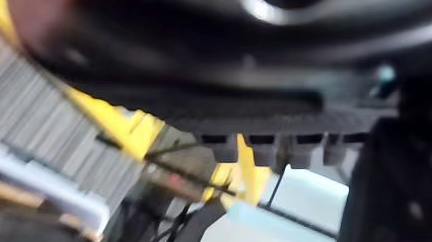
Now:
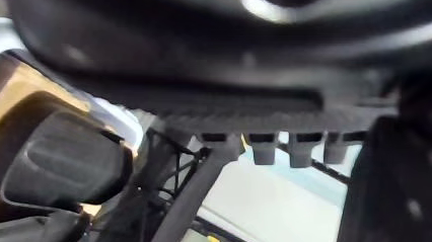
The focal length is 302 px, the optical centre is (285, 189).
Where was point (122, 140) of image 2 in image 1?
[81, 230]
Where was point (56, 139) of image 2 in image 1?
[0, 239]
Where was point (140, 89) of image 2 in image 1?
on the gripper
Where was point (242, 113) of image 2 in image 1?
on the gripper
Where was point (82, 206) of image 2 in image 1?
out of view
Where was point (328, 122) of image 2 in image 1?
on the gripper
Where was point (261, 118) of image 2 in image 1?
on the gripper
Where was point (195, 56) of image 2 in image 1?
on the gripper
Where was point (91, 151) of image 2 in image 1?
out of view
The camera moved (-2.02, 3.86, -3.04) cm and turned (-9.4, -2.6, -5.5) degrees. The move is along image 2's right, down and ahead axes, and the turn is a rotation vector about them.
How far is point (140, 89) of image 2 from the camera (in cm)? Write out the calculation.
Same point in image 1: it moves with the camera, so can't triangulate
Depth by eye ≈ 5.3 cm
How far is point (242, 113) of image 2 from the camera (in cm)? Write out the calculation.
Same point in image 1: it moves with the camera, so can't triangulate
Depth by eye ≈ 6.3 cm
